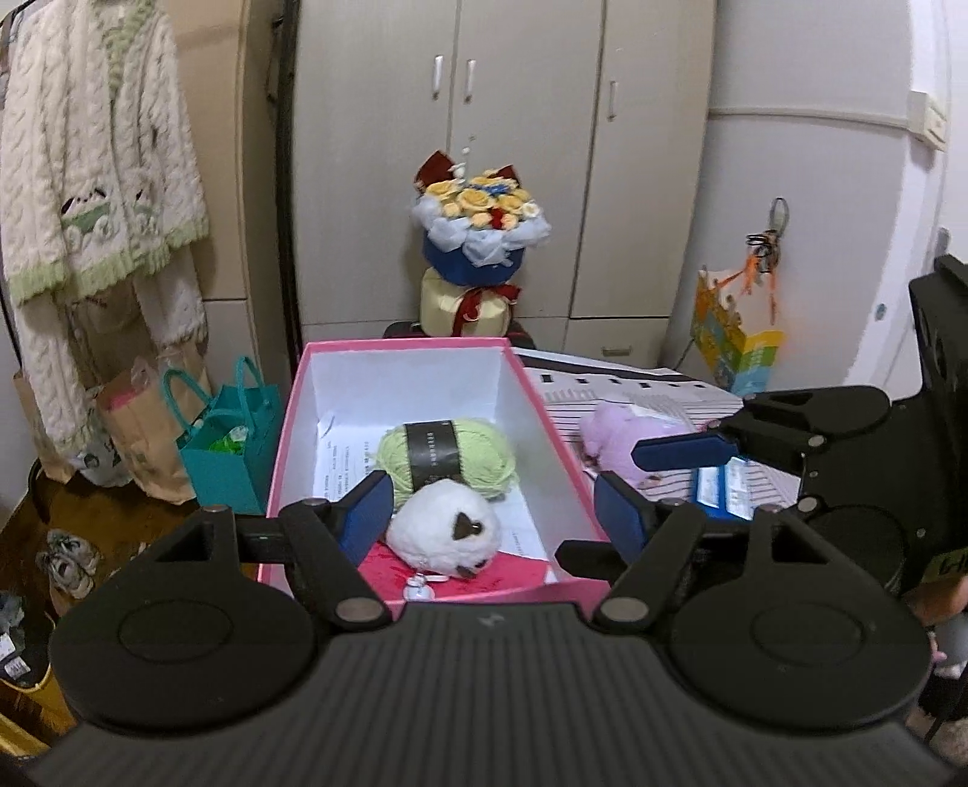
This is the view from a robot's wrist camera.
Q1. For a close-range photo scan at the same distance, which of the flower bouquet or the plush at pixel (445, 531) would take more shots to cover completely?
A1. the flower bouquet

Q2. If each were laid down on its own shelf, which would need the longer shelf, the plush or the flower bouquet?
A2. the flower bouquet

Q3. If a point cloud filter discards everything beyond a cutoff distance, which of the plush or the flower bouquet could survive while the other is cut?
A3. the plush

Q4. Using a heat-style depth colormap where near is light and far is dark, would the plush or the flower bouquet be the darker patch? Answer the flower bouquet or the plush.
A4. the flower bouquet

